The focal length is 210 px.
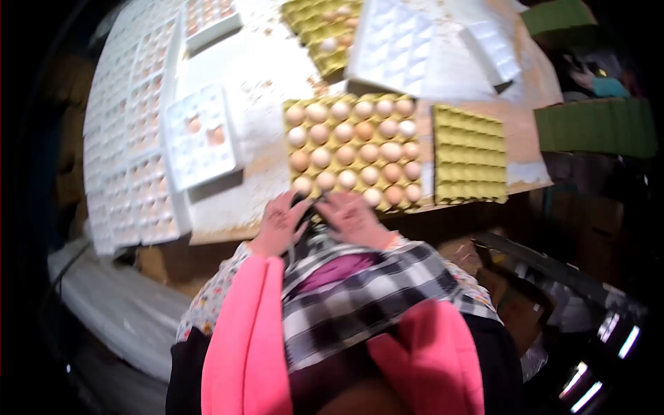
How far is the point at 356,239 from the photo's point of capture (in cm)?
36.8

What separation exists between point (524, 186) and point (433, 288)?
76.5 cm

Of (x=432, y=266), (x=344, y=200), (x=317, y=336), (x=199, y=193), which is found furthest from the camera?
(x=199, y=193)

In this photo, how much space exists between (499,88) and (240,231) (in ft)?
3.252

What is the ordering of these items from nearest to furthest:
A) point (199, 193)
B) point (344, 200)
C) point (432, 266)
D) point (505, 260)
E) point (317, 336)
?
point (317, 336) → point (432, 266) → point (344, 200) → point (199, 193) → point (505, 260)

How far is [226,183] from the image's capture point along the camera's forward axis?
49.4 centimetres

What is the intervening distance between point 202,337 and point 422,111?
2.218 ft

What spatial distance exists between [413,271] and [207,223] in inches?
21.43

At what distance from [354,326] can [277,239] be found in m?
0.227

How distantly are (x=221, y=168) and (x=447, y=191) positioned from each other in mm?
584

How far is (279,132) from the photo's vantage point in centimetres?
49.2

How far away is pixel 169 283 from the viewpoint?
125.1 cm

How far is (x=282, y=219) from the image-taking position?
358 millimetres

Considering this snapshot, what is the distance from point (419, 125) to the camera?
0.536 m

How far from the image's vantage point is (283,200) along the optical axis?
38.6 cm

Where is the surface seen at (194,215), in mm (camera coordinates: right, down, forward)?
(-419, 31, 503)

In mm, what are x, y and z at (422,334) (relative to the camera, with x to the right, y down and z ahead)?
(64, 101, 135)

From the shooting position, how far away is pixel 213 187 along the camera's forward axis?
1.606ft

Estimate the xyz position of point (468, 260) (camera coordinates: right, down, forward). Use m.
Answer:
(1.050, 0.457, 1.480)

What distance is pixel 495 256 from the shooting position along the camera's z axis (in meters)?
1.524

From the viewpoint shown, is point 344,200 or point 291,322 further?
point 344,200

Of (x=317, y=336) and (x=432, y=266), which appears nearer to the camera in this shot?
(x=317, y=336)
